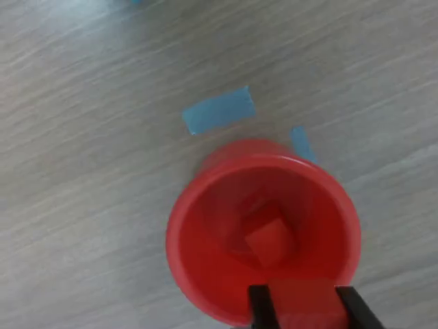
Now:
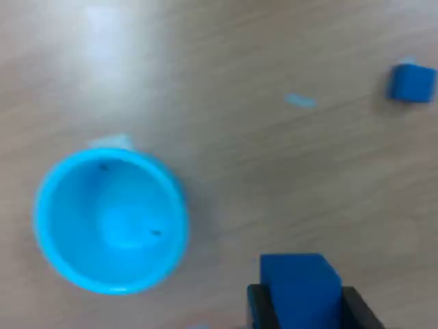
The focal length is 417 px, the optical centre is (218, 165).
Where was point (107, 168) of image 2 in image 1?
out of view
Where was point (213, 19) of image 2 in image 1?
out of view
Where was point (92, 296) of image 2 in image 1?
[83, 56]
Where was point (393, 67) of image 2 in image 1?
out of view
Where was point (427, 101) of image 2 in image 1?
out of view
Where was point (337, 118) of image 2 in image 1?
out of view
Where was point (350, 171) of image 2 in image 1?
out of view
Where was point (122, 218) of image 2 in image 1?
out of view
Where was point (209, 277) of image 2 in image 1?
[251, 12]
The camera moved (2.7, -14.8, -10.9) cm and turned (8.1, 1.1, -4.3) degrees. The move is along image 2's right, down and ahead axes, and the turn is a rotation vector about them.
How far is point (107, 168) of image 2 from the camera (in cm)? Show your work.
Same point in image 1: out of view, so can't triangulate
Depth ≈ 34.0 cm
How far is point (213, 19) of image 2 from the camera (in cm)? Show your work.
Same point in image 1: out of view, so can't triangulate
Depth ≈ 33.2 cm
